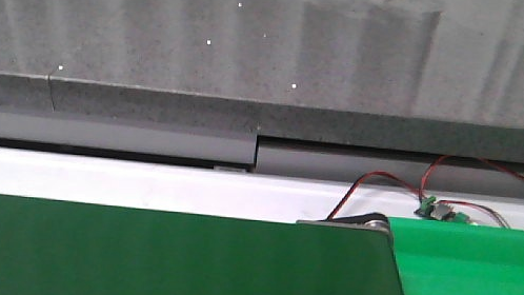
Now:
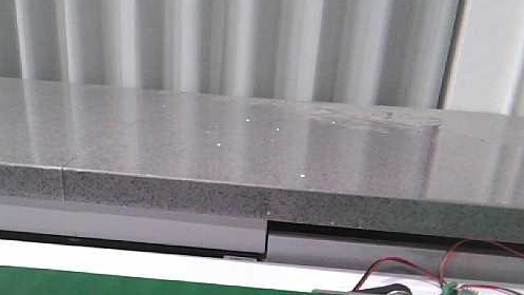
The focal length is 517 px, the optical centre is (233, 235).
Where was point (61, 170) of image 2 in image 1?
[48, 79]
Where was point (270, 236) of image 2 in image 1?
[260, 148]
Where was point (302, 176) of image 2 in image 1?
[293, 87]
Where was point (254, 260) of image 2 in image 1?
[243, 171]
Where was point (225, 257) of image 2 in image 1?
[215, 168]
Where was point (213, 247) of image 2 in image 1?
[203, 157]
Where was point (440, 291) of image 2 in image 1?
[418, 205]
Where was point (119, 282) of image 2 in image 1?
[116, 213]
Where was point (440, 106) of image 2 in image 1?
out of view
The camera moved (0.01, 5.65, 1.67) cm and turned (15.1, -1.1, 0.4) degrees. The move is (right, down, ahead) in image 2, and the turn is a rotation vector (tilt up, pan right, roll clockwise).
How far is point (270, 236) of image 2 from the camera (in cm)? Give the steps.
Same point in image 1: (260, 148)
Lens distortion: small
Without the rotation = (260, 148) rotated by (-15.1, 1.1, -0.4) degrees = (270, 285)
Parallax in y = 285 - 236 = 49 px
Pixels from centre = 285 - 235 = 50 px
Depth = (focal length * move down - pixels from centre * move ahead) / parallax = (517 * 5.65 - 50 * 1.67) / 49 = (2921.05 - 83.5) / 49 = 2837.55 / 49 = 57.9 cm
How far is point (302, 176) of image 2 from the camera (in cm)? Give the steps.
Same point in image 1: (293, 87)
Lens distortion: small
Without the rotation = (293, 87) rotated by (-15.1, 1.1, -0.4) degrees = (300, 227)
Parallax in y = 227 - 176 = 51 px
Pixels from centre = 227 - 235 = -8 px
Depth = (focal length * move down - pixels from centre * move ahead) / parallax = (517 * 5.65 - (-8) * 1.67) / 51 = (2921.05 - (-13.36)) / 51 = 2934.41 / 51 = 57.5 cm
